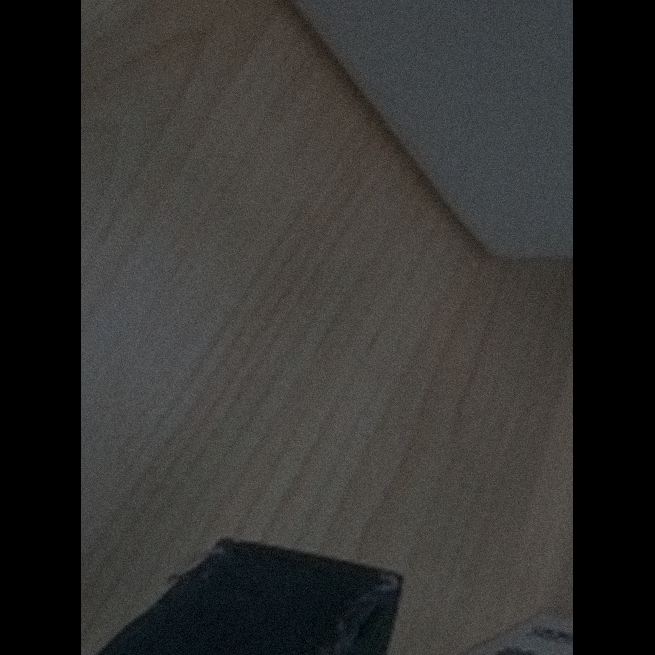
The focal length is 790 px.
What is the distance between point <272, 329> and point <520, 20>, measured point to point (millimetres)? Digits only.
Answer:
87
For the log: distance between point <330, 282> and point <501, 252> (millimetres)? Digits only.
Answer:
63
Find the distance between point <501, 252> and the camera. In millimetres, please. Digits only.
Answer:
231
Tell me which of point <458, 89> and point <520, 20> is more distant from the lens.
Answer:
point <458, 89>
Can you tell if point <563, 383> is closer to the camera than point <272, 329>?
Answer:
No
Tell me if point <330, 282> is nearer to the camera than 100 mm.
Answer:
No
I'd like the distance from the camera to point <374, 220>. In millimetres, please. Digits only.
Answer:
207
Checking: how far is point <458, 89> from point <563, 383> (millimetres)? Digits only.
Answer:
135
